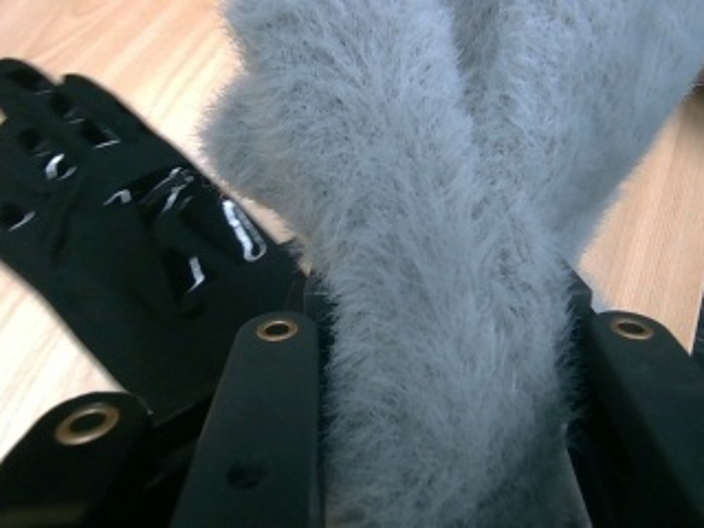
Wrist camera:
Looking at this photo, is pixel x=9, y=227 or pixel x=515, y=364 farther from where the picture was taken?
pixel x=9, y=227
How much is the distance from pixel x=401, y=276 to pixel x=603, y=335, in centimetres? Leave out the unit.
3.4
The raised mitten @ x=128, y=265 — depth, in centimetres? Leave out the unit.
23.4
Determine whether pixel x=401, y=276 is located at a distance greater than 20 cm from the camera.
No
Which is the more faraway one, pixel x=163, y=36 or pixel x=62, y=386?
pixel x=163, y=36
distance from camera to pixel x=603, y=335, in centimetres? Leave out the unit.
7.2
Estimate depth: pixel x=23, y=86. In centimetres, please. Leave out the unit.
26.1
